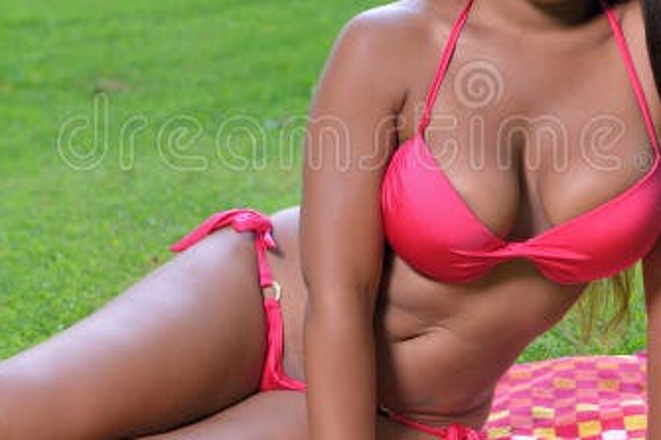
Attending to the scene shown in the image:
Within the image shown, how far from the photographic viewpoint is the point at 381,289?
11.4 ft

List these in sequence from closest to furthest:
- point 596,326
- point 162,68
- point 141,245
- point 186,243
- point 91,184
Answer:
point 186,243, point 596,326, point 141,245, point 91,184, point 162,68

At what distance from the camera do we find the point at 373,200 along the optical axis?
10.8ft

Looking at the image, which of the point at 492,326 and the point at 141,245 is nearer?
the point at 492,326

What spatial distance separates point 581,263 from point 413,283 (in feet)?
1.19

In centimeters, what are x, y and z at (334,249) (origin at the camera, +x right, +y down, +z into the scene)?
(1, 6, 328)

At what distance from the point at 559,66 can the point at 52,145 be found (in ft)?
16.9

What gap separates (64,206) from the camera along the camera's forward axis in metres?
6.79

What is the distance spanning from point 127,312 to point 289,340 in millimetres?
367

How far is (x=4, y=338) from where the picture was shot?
5.19 meters

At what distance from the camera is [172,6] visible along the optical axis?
35.8ft

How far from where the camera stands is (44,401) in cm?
344

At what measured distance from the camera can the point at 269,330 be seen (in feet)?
12.1

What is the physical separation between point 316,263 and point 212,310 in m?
0.39

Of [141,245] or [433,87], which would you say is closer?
[433,87]

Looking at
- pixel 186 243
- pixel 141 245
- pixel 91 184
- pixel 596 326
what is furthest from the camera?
pixel 91 184

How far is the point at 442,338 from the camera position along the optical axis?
3.49m

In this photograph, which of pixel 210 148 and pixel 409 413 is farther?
pixel 210 148

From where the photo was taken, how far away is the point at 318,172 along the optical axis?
10.8 feet

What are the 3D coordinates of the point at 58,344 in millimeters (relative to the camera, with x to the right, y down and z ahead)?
(-583, 265, 3536)

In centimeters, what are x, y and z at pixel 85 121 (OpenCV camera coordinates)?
(-129, -52, 861)

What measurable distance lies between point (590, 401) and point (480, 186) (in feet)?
3.55

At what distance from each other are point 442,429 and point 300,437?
1.05ft
